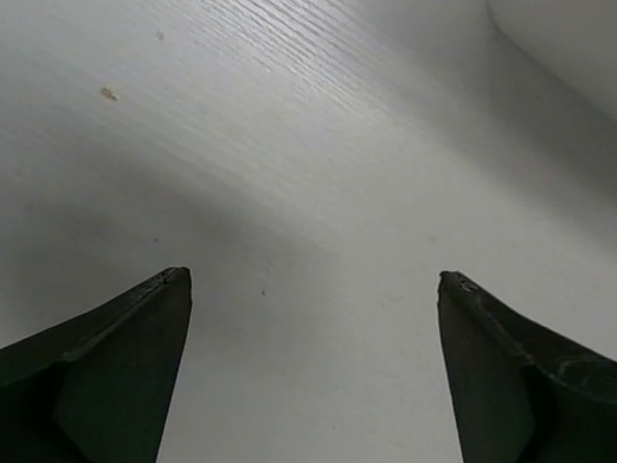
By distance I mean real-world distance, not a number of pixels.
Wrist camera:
Question: How far is it from the point at (499, 289) over to the point at (61, 312)?
Answer: 21.1 centimetres

Question: How far is it from the point at (214, 146) over to the point at (430, 332)?
Answer: 14.5 centimetres

Question: How far is it from the point at (174, 15) over to the point at (157, 289)?
Answer: 13.0 centimetres

